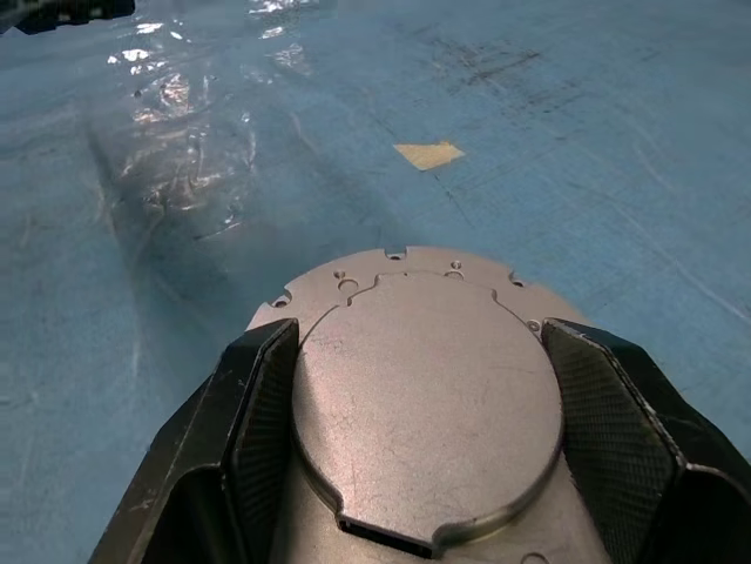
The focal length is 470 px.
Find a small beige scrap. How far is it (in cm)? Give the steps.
Pixel: (426, 158)
Edge pixels: (405, 157), (463, 153)
Apparent size = √((463 − 405)² + (157 − 153)²) = 58 px
Physical size ≈ 2.9 cm
Distance = focal length × physical size ÷ apparent size = 470 × 2.9 ÷ 58 = 23.5 cm
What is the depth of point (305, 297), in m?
0.114
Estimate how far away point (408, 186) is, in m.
0.214
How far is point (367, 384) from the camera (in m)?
0.091
